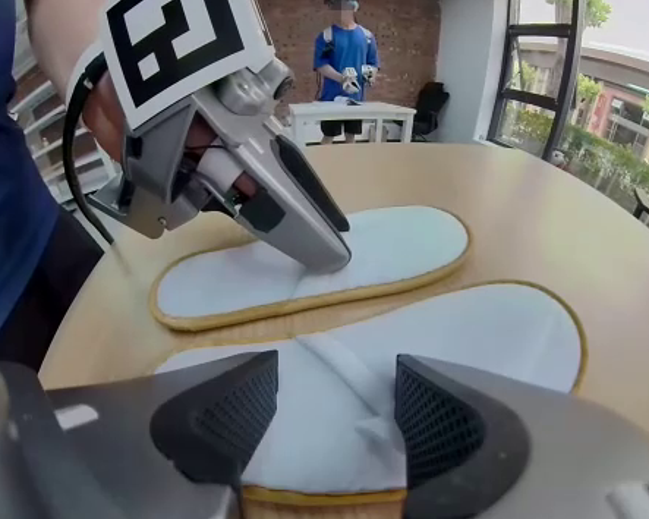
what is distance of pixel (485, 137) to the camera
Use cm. About 219.0 cm
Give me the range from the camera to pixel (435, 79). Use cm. About 251.4 cm
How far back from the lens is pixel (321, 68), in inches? About 53.4 in
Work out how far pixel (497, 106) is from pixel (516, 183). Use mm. About 2981 mm
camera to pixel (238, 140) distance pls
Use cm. About 9.4 cm
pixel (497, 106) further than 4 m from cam No
